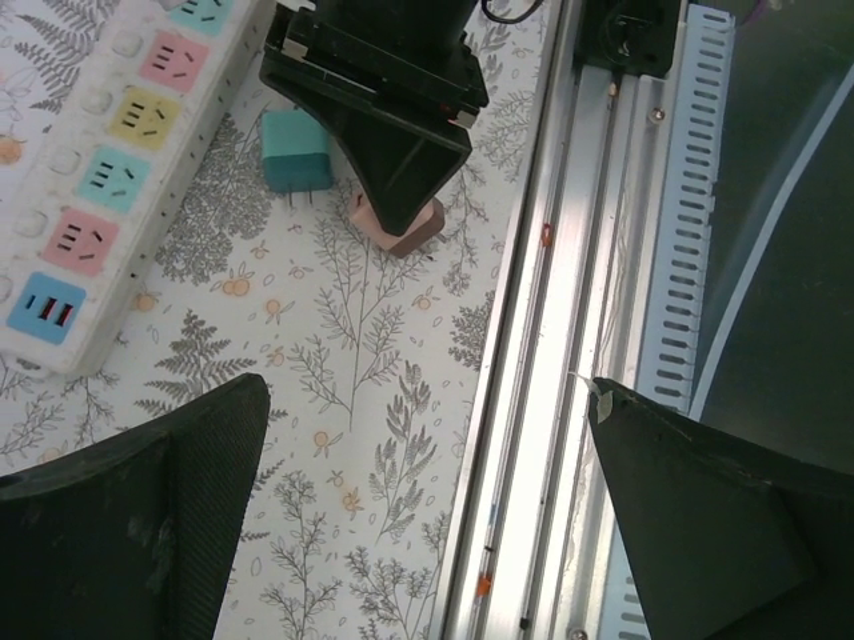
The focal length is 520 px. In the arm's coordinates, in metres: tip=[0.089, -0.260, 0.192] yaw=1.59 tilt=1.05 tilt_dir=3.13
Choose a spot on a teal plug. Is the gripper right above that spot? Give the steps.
Teal plug: at (295, 140)
Where the gripper would land: (410, 402)
Offset right in the image ≈ -0.074 m
Offset up in the image ≈ 0.159 m
Image right, in the arm's axes = (cos(yaw), sin(yaw)) = (cos(1.59), sin(1.59)) = (-0.019, 1.000)
Image up, in the arm's axes = (-sin(yaw), cos(yaw)) = (-1.000, -0.019)
Move = offset right · image right + offset up · image up = -0.074 · (-0.019, 1.000) + 0.159 · (-1.000, -0.019) = (-0.158, -0.077) m
Goal = tip + move = (0.089, -0.260) + (-0.158, -0.077) = (-0.069, -0.337) m
Distance to move = √((-0.158)² + (-0.077)²) = 0.176 m
Lined up (within 0.02 m)? 0.176 ≥ 0.02, so no
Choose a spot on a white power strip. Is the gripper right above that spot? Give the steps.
White power strip: at (96, 203)
Where the gripper would land: (410, 402)
Offset right in the image ≈ -0.188 m
Offset up in the image ≈ 0.114 m
Image right, in the arm's axes = (cos(yaw), sin(yaw)) = (cos(1.59), sin(1.59)) = (-0.019, 1.000)
Image up, in the arm's axes = (-sin(yaw), cos(yaw)) = (-1.000, -0.019)
Move = offset right · image right + offset up · image up = -0.188 · (-0.019, 1.000) + 0.114 · (-1.000, -0.019) = (-0.110, -0.190) m
Goal = tip + move = (0.089, -0.260) + (-0.110, -0.190) = (-0.021, -0.450) m
Distance to move = √((-0.110)² + (-0.190)²) = 0.220 m
Lined up (within 0.02 m)? 0.220 ≥ 0.02, so no
